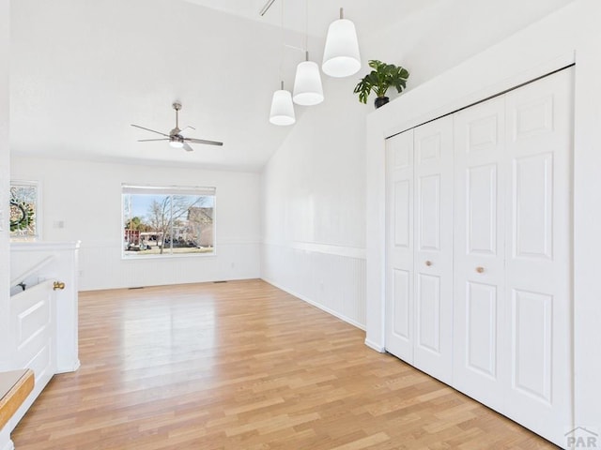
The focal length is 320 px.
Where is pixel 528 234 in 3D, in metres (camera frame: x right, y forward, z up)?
(1.46, 2.03, -0.06)

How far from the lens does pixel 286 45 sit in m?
4.33

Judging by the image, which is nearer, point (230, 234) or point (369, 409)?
point (369, 409)

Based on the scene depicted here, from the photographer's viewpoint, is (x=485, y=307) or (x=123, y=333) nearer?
(x=485, y=307)

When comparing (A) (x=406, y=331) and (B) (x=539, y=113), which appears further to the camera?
(A) (x=406, y=331)

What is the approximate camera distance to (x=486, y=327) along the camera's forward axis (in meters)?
2.28

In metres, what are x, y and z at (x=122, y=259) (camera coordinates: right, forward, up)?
(-3.79, 6.75, -0.73)

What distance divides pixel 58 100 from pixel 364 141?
4459 mm

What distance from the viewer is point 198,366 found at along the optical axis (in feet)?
9.80

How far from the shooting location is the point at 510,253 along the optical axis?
2125 mm

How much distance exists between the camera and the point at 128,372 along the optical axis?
2.86 m

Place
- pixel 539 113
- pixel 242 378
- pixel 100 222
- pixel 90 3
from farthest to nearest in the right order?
1. pixel 100 222
2. pixel 90 3
3. pixel 242 378
4. pixel 539 113

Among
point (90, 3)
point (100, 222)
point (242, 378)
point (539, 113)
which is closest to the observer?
point (539, 113)

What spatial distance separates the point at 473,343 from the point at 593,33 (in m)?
2.05

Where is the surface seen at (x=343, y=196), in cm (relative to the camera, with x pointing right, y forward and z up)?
(60, 447, 40)

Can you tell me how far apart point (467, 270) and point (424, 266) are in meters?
0.42

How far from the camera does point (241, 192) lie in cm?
782

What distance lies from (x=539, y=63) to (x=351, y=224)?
265cm

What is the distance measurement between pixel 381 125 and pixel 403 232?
1.14 metres

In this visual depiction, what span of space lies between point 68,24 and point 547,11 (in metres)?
4.59

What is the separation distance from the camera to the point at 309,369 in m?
2.88

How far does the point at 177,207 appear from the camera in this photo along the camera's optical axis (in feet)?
24.1

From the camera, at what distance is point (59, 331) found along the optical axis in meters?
2.86
